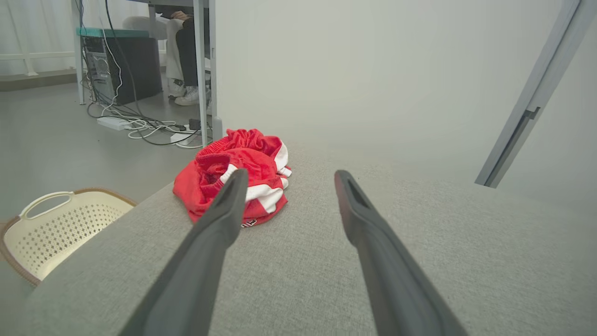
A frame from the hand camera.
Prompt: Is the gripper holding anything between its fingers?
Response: No, there is nothing between the gripper's fingers.

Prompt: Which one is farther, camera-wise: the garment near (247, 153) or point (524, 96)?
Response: point (524, 96)

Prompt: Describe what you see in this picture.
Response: Two dark gripper fingers reach over a grey surface toward a crumpled piece of red and white fabric, with a cream basket at the left and cables and a person's legs in the background.

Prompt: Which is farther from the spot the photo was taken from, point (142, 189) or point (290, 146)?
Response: point (142, 189)

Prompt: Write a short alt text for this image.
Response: A robot gripper faces a bundle of red and white cloth on a grey surface.

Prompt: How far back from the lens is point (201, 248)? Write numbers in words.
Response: seven centimetres

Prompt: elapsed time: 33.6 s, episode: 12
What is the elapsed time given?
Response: 33.6 s

